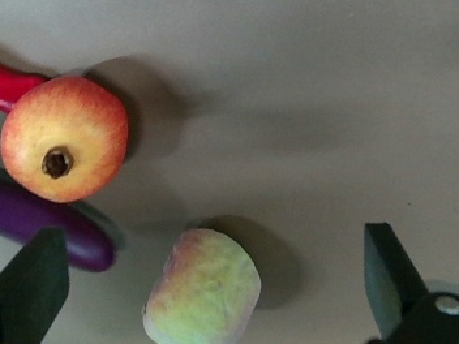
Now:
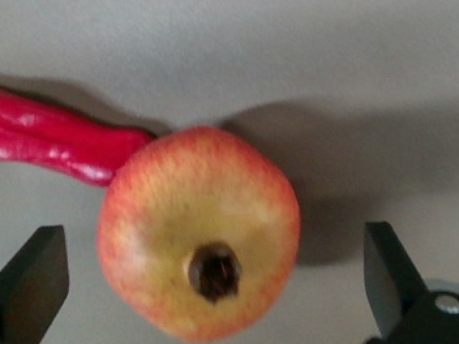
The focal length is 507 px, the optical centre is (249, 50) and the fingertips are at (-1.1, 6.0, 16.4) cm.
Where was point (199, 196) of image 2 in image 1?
[49, 121]
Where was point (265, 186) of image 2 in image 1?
[93, 114]
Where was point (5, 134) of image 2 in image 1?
out of view
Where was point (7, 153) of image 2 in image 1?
out of view
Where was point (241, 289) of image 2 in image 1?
[76, 172]
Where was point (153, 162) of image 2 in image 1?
[25, 102]
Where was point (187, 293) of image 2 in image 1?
[44, 175]
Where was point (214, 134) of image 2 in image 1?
[66, 83]
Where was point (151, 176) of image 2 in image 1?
[23, 110]
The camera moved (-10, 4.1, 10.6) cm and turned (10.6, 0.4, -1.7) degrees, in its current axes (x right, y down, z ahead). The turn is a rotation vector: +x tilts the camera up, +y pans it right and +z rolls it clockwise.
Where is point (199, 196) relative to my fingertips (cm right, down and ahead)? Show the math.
Match in image 1: (49, 121)
Lens distortion: small
With the camera's turn undone = (49, 121) rotated by (-10.6, -0.4, 1.7) degrees = (32, 214)
Parallax in x = 32 - 199 = -167 px
Pixels from centre = 32 - 249 = -217 px
Depth = (focal length * move right - pixels from centre * move ahead) / parallax = (507 * (-10) - (-217) * 10.6) / (-167) = (-5070 - (-2300.2)) / (-167) = -2769.8 / (-167) = 16.6 cm
Right of the camera = (x - centre x) * depth / focal length = (199 - 249) * 16.6 / 507 = -1.6 cm
Down from the camera = (y - centre y) * depth / focal length = (196 - 50) * 16.6 / 507 = 4.8 cm
Offset = (right, down, depth) - fingertips = (-1.6, 4.8, 16.6) - (-1.1, 6.0, 16.4) = (-0.5, -1.2, 0.2) cm
Would the fingertips close on that exact spot? maybe
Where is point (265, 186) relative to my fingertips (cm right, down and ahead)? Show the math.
Match in image 1: (93, 114)
Lens distortion: small
With the camera's turn undone = (93, 114) rotated by (-10.6, -0.4, 1.7) degrees = (79, 208)
Parallax in x = 79 - 265 = -186 px
Pixels from centre = 79 - 249 = -170 px
Depth = (focal length * move right - pixels from centre * move ahead) / parallax = (507 * (-10) - (-170) * 10.6) / (-186) = (-5070 - (-1802)) / (-186) = -3268 / (-186) = 17.6 cm
Right of the camera = (x - centre x) * depth / focal length = (265 - 249) * 17.6 / 507 = 0.6 cm
Down from the camera = (y - centre y) * depth / focal length = (186 - 50) * 17.6 / 507 = 4.7 cm
Offset = (right, down, depth) - fingertips = (0.6, 4.7, 17.6) - (-1.1, 6.0, 16.4) = (1.7, -1.3, 1.2) cm
Would the fingertips close on that exact spot? maybe
